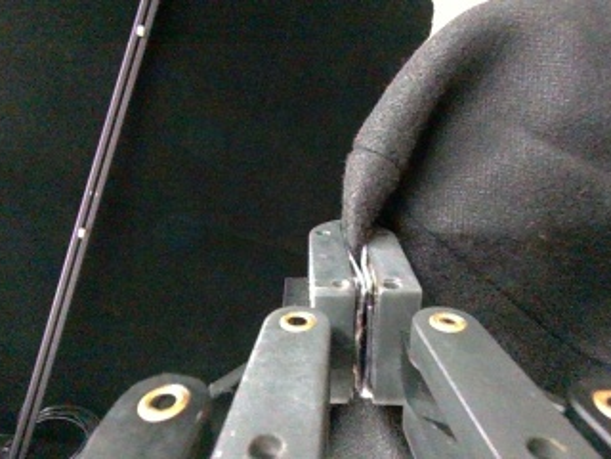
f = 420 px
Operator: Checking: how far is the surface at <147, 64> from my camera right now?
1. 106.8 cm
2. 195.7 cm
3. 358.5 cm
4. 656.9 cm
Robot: 1.
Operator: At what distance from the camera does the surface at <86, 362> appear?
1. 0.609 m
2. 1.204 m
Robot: 2.
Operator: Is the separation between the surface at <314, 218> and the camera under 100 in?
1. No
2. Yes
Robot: 2.
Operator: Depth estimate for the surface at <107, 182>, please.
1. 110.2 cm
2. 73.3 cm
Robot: 1.
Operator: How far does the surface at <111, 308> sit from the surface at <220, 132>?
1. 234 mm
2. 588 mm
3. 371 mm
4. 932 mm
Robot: 2.
